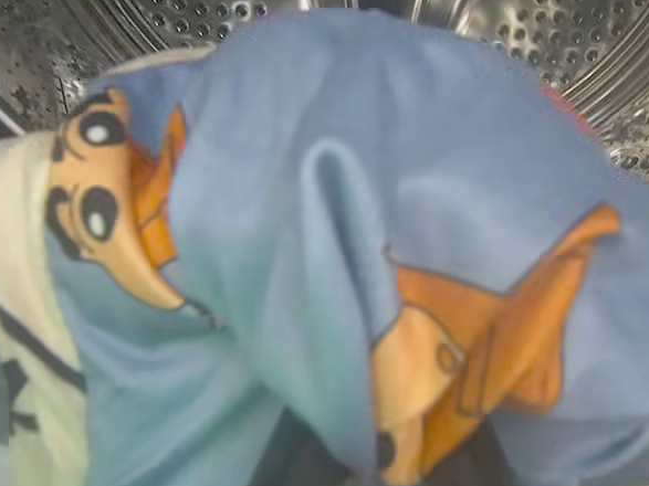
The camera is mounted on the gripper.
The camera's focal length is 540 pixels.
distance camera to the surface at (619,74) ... 428 millimetres
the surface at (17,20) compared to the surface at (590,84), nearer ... the surface at (17,20)
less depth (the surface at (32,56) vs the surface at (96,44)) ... the surface at (32,56)
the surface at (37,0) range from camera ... 392 millimetres
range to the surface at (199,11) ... 444 millimetres
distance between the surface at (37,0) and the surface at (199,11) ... 111 millimetres
